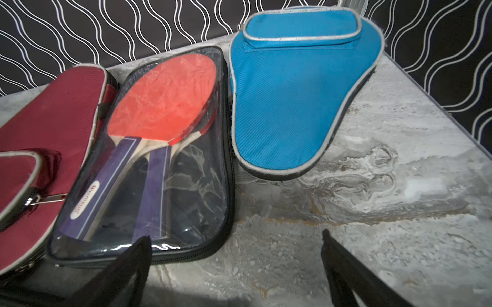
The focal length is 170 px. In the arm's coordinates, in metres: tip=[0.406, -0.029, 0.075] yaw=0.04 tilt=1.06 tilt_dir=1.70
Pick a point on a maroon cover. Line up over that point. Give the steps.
Maroon cover: pixel (52, 119)
Where the gripper would land: (251, 258)
Error right in the picture ~ -0.259 m
Error up in the picture ~ 0.148 m
Picture right, in the arm's axes = (cos(yaw), sin(yaw)) = (cos(0.04), sin(0.04)) = (0.999, 0.040)
Picture up, in the arm's axes = (-sin(yaw), cos(yaw)) = (-0.040, 0.999)
Move = error right * picture right + error up * picture up = -0.259 * (0.999, 0.040) + 0.148 * (-0.040, 0.999) = (-0.265, 0.137) m
Target = tip + move = (0.406, -0.029) + (-0.265, 0.137) = (0.141, 0.108) m
Distance to move = sqrt((-0.265)**2 + 0.137**2) = 0.298 m
Lined up before moving (within 0.02 m)? 0.298 >= 0.02, so no
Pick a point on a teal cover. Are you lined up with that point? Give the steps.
Teal cover: pixel (292, 93)
Where the gripper would land: (251, 258)
Error right in the picture ~ 0.053 m
Error up in the picture ~ 0.141 m
Picture right, in the arm's axes = (cos(yaw), sin(yaw)) = (cos(0.04), sin(0.04)) = (0.999, 0.040)
Picture up, in the arm's axes = (-sin(yaw), cos(yaw)) = (-0.040, 0.999)
Move = error right * picture right + error up * picture up = 0.053 * (0.999, 0.040) + 0.141 * (-0.040, 0.999) = (0.047, 0.143) m
Target = tip + move = (0.406, -0.029) + (0.047, 0.143) = (0.453, 0.114) m
Distance to move = sqrt(0.047**2 + 0.143**2) = 0.151 m
Lined up (within 0.02 m)? 0.151 >= 0.02, so no
